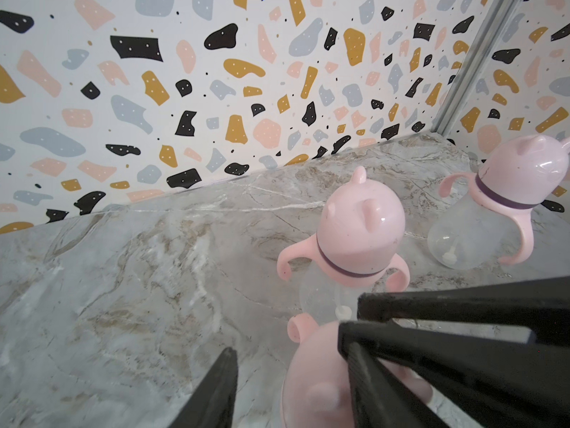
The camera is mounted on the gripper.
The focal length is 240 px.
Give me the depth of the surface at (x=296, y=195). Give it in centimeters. Somewhere near 44.0 cm.
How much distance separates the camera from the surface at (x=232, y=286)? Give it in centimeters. 31.9 cm.
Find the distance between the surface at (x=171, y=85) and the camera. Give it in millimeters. I'd say 353 mm.
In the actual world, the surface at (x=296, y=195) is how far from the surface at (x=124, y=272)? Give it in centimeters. Around 28.4 cm.
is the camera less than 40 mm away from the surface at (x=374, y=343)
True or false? false
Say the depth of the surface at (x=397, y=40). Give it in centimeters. It's about 45.9 cm away.
